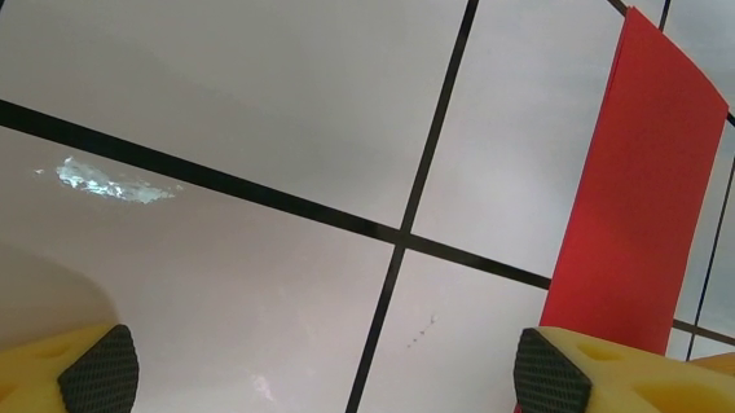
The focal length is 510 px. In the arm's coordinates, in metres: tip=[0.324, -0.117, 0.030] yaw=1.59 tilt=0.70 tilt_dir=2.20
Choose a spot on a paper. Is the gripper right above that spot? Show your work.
Paper: pixel (646, 200)
Going straight down, the gripper lands at: (267, 312)
Error right in the image ≈ 0.168 m
Error up in the image ≈ 0.011 m
Image right, in the arm's axes = (cos(yaw), sin(yaw)) = (cos(1.59), sin(1.59)) = (-0.019, 1.000)
Image up, in the arm's axes = (-sin(yaw), cos(yaw)) = (-1.000, -0.019)
Move = error right × image right + error up × image up = 0.168 × (-0.019, 1.000) + 0.011 × (-1.000, -0.019) = (-0.014, 0.168) m
New position = tip + move = (0.324, -0.117) + (-0.014, 0.168) = (0.310, 0.051) m
Length of the move = √((-0.014)² + 0.168²) = 0.169 m
Lined up (within 0.02 m)? 0.169 ≥ 0.02, so no
